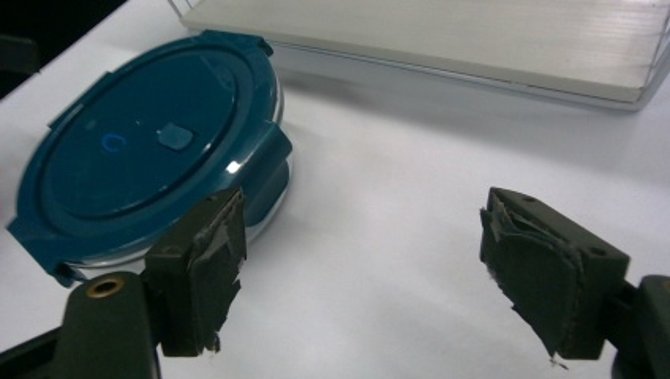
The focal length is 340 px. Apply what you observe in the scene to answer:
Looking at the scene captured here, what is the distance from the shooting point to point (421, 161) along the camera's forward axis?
20.6 cm

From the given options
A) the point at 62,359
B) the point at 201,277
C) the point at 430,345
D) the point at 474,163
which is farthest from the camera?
the point at 474,163

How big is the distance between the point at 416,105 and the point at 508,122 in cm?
5.8

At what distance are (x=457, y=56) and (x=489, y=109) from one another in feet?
0.136

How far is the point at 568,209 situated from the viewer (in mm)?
167

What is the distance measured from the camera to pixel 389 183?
0.671 ft

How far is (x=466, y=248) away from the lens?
172 mm

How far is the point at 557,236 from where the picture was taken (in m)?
0.072

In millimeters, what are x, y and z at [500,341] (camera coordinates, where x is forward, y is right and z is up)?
(147, 72, -66)

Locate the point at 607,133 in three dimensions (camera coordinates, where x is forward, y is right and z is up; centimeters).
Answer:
(18.0, 14.5, 3.0)

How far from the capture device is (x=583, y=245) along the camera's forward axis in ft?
0.222

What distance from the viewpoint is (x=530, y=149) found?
0.623 feet

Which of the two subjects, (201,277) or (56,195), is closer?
(201,277)

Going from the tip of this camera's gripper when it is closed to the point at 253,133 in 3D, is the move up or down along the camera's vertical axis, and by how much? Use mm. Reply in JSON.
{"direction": "up", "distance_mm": 33}

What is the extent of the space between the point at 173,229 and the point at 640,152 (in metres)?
0.214

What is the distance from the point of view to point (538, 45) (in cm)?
20.7

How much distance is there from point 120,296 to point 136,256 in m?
0.091

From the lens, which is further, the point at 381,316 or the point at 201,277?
the point at 381,316

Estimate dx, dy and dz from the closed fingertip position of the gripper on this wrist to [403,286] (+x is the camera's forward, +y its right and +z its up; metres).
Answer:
(0.059, 0.026, -0.040)

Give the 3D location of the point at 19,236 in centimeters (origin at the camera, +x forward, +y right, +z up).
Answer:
(15.6, -14.4, -2.1)

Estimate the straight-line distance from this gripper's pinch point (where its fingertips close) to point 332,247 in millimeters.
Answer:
85

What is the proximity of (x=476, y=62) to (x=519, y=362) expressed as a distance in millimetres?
167

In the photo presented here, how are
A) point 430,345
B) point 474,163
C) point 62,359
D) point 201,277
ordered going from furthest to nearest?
point 474,163 > point 430,345 > point 201,277 > point 62,359

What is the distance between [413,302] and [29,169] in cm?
21.2

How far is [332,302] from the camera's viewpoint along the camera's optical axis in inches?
6.99

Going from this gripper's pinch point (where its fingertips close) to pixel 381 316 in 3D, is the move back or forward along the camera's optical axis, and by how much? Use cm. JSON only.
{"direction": "forward", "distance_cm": 5.5}
